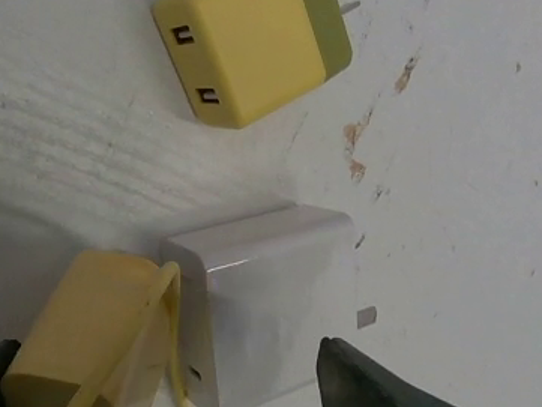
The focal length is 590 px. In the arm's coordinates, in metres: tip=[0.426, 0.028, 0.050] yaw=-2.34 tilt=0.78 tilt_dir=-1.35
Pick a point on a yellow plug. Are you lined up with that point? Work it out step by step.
Yellow plug: pixel (90, 365)
Going straight down, the gripper lands at: (164, 340)
Gap right in the image ≈ -0.025 m
Gap up in the image ≈ 0.006 m, ignoring height (the point only appears below the landing spot because of the viewpoint)
Image right, in the arm's axes = (cos(yaw), sin(yaw)) = (cos(-2.34), sin(-2.34)) = (-0.696, -0.718)
Image up, in the arm's axes = (-sin(yaw), cos(yaw)) = (0.718, -0.696)
Move = gap right × image right + gap up × image up = -0.025 × (-0.696, -0.718) + 0.006 × (0.718, -0.696) = (0.022, 0.014) m
New position = tip + move = (0.426, 0.028) + (0.022, 0.014) = (0.448, 0.042) m
Distance to move = √(0.022² + 0.014²) = 0.026 m
Lined up (within 0.02 m)? 0.026 ≥ 0.02, so no
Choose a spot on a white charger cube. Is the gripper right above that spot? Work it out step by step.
White charger cube: pixel (263, 313)
Going straight down, the gripper lands at: (164, 340)
Gap right in the image ≈ 0.035 m
Gap up in the image ≈ 0.001 m
Image right, in the arm's axes = (cos(yaw), sin(yaw)) = (cos(-2.34), sin(-2.34)) = (-0.696, -0.718)
Image up, in the arm's axes = (-sin(yaw), cos(yaw)) = (0.718, -0.696)
Move = gap right × image right + gap up × image up = 0.035 × (-0.696, -0.718) + 0.001 × (0.718, -0.696) = (-0.024, -0.026) m
New position = tip + move = (0.426, 0.028) + (-0.024, -0.026) = (0.402, 0.002) m
Distance to move = √((-0.024)² + (-0.026)²) = 0.035 m
Lined up (within 0.02 m)? 0.035 ≥ 0.02, so no
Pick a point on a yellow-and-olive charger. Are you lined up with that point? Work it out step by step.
Yellow-and-olive charger: pixel (252, 27)
Going straight down, the gripper lands at: (164, 340)
Gap right in the image ≈ 0.030 m
Gap up in the image ≈ 0.080 m
Image right, in the arm's axes = (cos(yaw), sin(yaw)) = (cos(-2.34), sin(-2.34)) = (-0.696, -0.718)
Image up, in the arm's axes = (-sin(yaw), cos(yaw)) = (0.718, -0.696)
Move = gap right × image right + gap up × image up = 0.030 × (-0.696, -0.718) + 0.080 × (0.718, -0.696) = (0.037, -0.077) m
New position = tip + move = (0.426, 0.028) + (0.037, -0.077) = (0.463, -0.049) m
Distance to move = √(0.037² + (-0.077)²) = 0.085 m
Lined up (within 0.02 m)? 0.085 ≥ 0.02, so no
